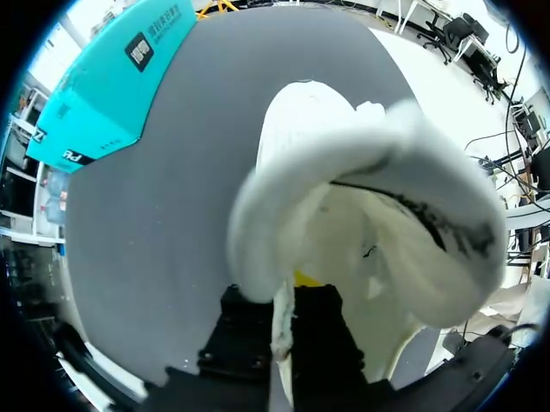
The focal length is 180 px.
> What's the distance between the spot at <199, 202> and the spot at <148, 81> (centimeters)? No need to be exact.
22
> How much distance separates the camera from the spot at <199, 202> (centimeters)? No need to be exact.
17
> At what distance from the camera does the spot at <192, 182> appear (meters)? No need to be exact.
0.18
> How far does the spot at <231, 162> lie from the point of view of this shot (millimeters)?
178
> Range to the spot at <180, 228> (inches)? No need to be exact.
7
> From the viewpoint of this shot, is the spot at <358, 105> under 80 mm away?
no
